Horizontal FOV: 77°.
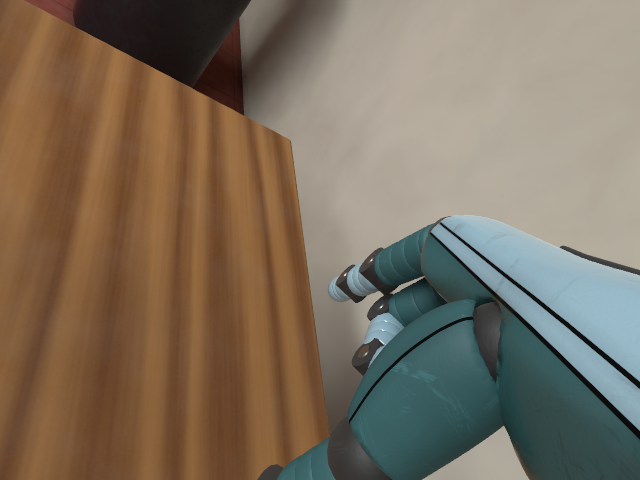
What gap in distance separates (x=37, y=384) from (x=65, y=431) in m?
0.034

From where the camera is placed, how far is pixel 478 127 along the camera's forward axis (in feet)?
3.079

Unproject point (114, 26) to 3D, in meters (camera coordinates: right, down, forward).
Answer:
(-0.732, -0.761, 1.424)

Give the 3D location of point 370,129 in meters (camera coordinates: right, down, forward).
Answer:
(0.156, -0.341, 1.233)

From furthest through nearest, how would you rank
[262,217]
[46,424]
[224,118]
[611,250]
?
[611,250] > [224,118] > [262,217] > [46,424]

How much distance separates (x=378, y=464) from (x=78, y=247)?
1.002 ft

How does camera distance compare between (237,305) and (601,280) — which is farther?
(237,305)

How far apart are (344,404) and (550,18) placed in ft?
3.339

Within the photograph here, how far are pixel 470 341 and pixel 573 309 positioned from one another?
18mm

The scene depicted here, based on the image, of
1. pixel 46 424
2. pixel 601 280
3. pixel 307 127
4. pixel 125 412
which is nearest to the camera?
pixel 601 280

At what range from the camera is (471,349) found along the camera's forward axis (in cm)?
7.3

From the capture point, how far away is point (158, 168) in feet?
1.305

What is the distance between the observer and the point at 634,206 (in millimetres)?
666

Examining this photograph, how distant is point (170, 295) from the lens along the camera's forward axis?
34.1cm

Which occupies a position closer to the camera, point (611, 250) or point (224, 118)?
point (224, 118)

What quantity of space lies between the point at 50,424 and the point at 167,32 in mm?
1510

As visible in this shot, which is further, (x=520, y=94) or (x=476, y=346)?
(x=520, y=94)

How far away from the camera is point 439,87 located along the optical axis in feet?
3.490

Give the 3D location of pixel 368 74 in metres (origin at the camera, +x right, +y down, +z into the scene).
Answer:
(0.160, -0.544, 1.314)

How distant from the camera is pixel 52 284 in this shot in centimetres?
28.5

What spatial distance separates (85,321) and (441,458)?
0.936ft

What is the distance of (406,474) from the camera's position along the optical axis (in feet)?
0.259

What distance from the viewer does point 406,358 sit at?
7.9 centimetres
